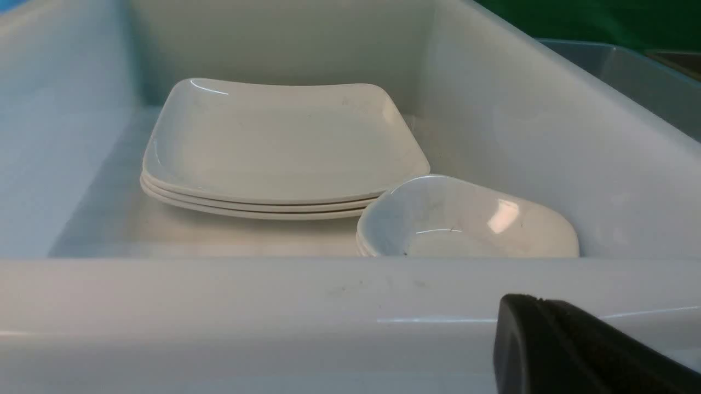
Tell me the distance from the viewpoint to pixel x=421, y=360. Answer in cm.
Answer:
14.2
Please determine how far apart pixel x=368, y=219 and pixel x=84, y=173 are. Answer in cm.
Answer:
27.1
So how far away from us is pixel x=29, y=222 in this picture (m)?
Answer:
0.340
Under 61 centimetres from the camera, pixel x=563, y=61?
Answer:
Yes
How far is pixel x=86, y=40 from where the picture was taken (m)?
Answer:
0.433
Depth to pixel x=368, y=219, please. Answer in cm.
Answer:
29.4
